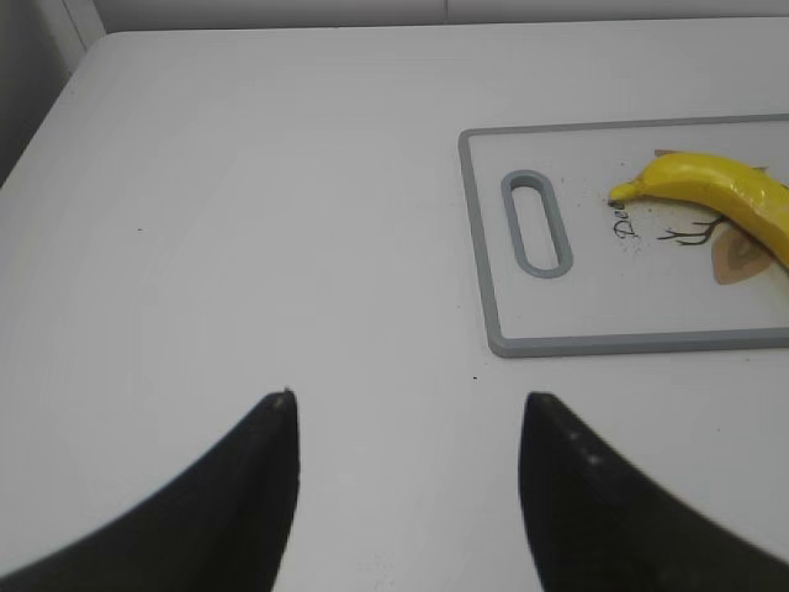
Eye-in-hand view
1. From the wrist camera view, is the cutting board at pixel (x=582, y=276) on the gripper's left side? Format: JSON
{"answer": false}
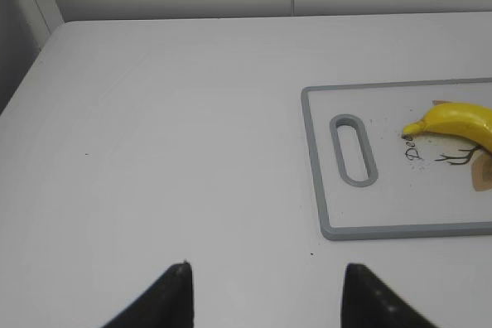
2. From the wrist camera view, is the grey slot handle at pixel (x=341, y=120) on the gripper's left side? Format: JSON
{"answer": false}
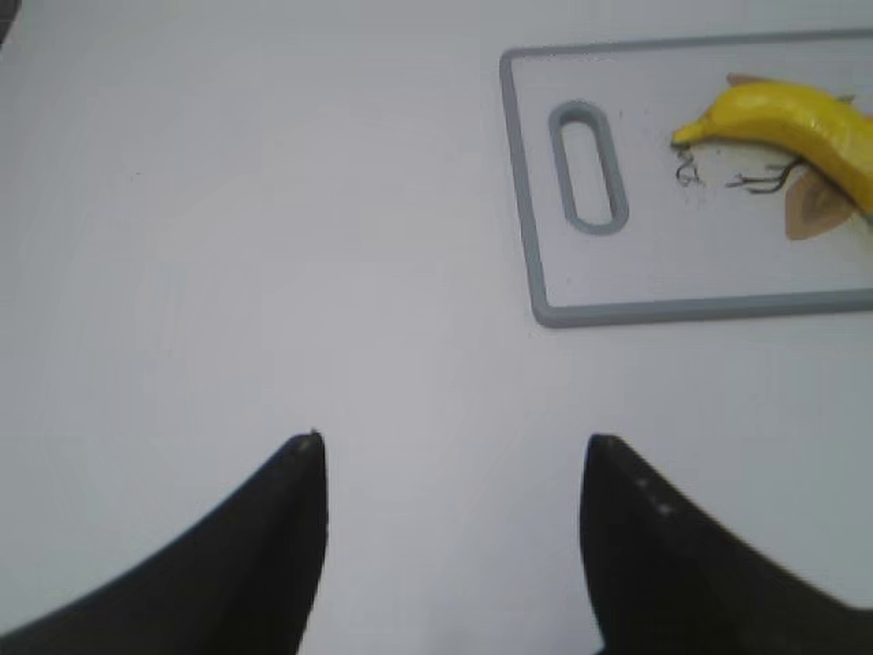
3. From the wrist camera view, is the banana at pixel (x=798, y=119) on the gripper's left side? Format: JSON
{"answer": false}
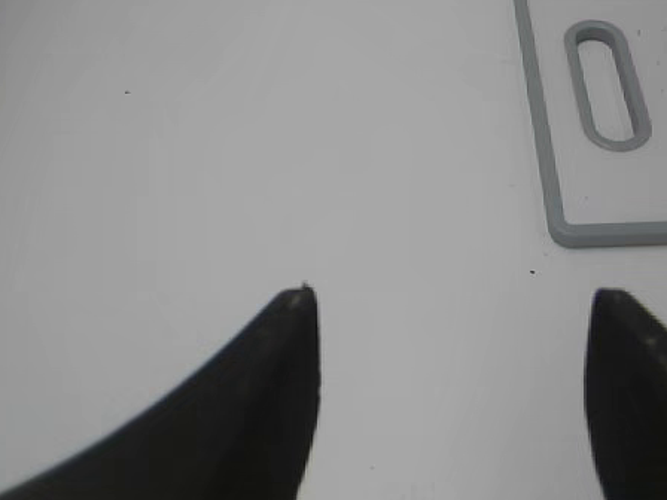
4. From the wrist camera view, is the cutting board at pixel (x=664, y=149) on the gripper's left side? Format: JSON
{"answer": false}
